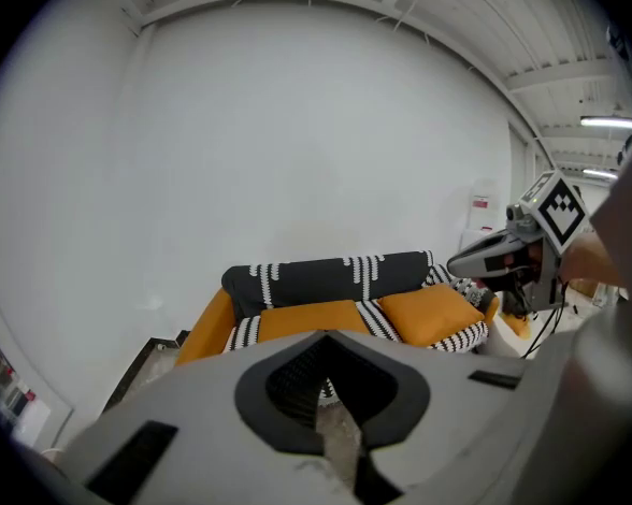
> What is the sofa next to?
The sofa is next to a plain white wall.
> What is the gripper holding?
Nothing that can be seen
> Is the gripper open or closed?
The gripper at the bottom of the view looks open.
> Which is more close to camera, point (192, 120) or point (172, 273)? Reply in plain English.
Closer: point (192, 120)
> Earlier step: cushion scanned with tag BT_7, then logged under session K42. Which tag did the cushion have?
The cushion's tag was BT_7.
> Of point (253, 261) and the cushions located at (309, 320), is the latter farther from the camera? Yes or no?
No.
